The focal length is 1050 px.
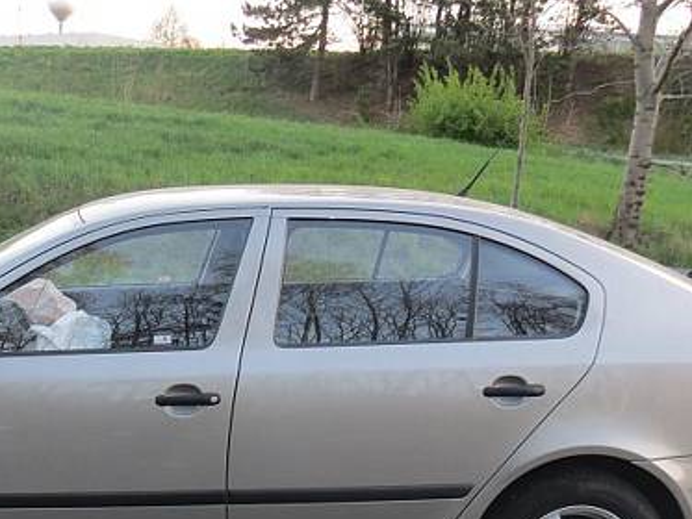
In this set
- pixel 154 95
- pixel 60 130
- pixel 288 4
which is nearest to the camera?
pixel 60 130

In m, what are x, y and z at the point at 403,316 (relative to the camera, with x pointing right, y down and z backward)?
(0.19, 0.19, -3.60)

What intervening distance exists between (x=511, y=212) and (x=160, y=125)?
19526 millimetres

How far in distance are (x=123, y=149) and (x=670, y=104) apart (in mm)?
29469

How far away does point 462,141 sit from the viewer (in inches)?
1163

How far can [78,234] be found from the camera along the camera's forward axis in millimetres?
3541

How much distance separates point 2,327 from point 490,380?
1615 mm

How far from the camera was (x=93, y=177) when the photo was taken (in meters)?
16.1

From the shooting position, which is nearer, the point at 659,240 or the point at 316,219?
the point at 316,219

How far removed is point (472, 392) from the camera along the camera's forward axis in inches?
137

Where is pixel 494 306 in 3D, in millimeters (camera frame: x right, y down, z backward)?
(491, 164, -3650)

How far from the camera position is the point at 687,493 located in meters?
3.61

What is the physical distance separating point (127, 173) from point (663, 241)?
26.0 feet

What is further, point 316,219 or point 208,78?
point 208,78

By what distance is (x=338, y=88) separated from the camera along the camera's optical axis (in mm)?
46309

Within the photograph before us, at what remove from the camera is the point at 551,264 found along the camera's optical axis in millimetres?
3729

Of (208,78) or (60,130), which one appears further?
(208,78)

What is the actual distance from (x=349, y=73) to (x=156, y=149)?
28.2 m

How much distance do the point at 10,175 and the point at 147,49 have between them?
38.2m

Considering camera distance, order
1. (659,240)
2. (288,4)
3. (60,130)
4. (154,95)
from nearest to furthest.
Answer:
(659,240) < (60,130) < (154,95) < (288,4)

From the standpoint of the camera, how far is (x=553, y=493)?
3535 mm

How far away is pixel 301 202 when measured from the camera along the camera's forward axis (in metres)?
3.71

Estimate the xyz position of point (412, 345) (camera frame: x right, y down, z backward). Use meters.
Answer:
(0.22, 0.29, -3.53)
